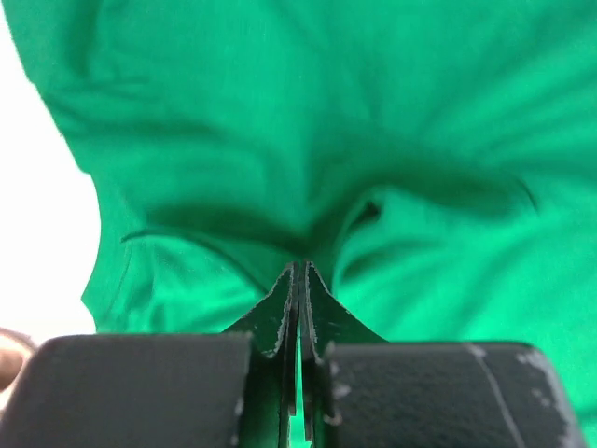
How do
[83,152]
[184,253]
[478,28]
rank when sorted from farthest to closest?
[184,253], [83,152], [478,28]

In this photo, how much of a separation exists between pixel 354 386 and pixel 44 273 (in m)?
0.25

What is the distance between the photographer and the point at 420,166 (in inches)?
6.19

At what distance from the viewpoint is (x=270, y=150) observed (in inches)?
6.44

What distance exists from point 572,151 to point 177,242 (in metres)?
0.18

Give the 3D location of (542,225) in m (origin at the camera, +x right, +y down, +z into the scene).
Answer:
(0.104, 0.000, 0.158)

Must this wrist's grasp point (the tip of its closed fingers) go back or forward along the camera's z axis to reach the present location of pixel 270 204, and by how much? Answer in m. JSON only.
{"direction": "forward", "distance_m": 0.026}

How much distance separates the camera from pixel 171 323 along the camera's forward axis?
0.21 meters

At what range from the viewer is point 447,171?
0.16 meters

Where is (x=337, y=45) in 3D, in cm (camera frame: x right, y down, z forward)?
(1.3, -6.9, 13.9)

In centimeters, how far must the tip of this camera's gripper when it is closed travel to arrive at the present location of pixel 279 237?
3.7

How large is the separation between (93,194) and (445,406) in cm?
20.4

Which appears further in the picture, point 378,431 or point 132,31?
point 132,31

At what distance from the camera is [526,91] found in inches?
5.33

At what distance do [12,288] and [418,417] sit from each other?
0.28 meters

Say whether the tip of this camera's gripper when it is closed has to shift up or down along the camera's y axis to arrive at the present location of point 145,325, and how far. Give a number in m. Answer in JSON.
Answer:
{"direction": "down", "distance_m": 0.040}

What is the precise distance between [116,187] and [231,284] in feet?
0.24

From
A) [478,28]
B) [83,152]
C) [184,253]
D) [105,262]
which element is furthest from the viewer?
[105,262]

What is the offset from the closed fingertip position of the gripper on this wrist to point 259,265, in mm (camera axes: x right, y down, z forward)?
(-21, 2, 37)

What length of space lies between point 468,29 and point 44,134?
0.20 meters

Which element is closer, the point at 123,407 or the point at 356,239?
the point at 123,407

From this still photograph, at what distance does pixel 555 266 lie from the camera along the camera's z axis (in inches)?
6.61

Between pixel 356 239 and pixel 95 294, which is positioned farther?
pixel 95 294

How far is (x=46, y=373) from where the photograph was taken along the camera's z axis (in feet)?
0.11

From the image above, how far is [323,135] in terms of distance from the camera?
0.518 feet

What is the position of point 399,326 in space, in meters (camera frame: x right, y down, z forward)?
(0.052, 0.054, 0.196)

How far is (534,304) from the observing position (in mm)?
179
